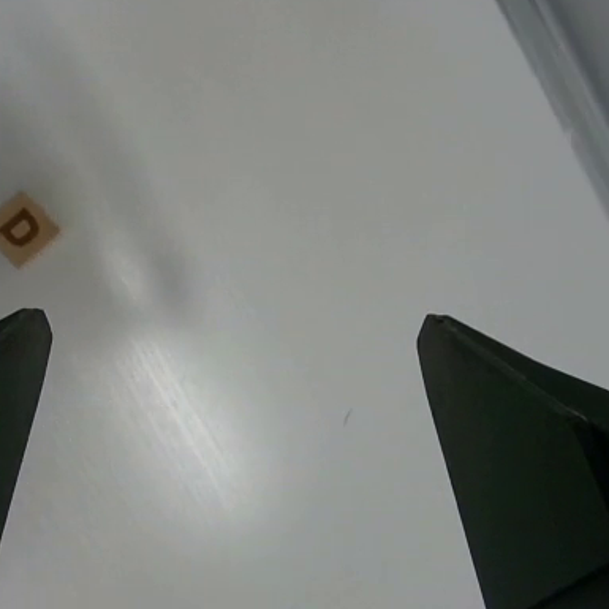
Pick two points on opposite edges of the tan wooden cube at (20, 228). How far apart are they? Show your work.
Actual size ≈ 3.0 cm
Edges: (0, 207), (40, 250)
Size in the image = √((40 − 0)² + (250 − 207)²) = 59 px
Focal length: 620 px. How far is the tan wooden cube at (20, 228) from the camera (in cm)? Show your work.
Distance = focal length × actual size / size in the image = 620 × 3.0 / 59 = 31.5 cm
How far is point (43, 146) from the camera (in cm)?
38.4
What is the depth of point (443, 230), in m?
0.45
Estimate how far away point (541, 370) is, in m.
0.10
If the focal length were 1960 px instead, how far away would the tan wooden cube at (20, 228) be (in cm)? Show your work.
Distance = focal length × actual size / size in the image = 1960 × 3.0 / 59 = 99.7 cm
